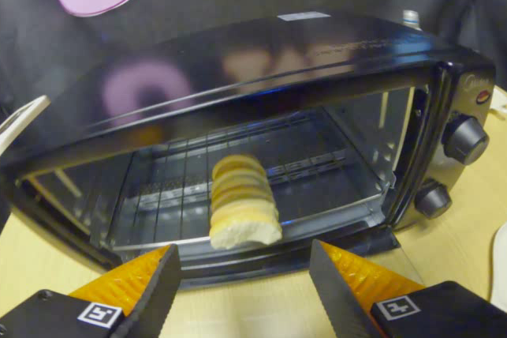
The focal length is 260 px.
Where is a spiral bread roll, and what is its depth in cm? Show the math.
Location: (242, 202)
Edge pixels: (211, 204), (272, 196)
Size in the image = sqrt((272 - 211)^2 + (204 - 196)^2) = 62 px
True size: about 4.3 cm
Depth = focal length * true size / size in the image = 260 * 4.3 / 62 = 18.0 cm
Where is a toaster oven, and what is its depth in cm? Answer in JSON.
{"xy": [333, 93], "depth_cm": 10.4}
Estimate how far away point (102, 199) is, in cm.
19.9
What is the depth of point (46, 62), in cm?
51.4
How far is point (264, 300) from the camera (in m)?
0.199
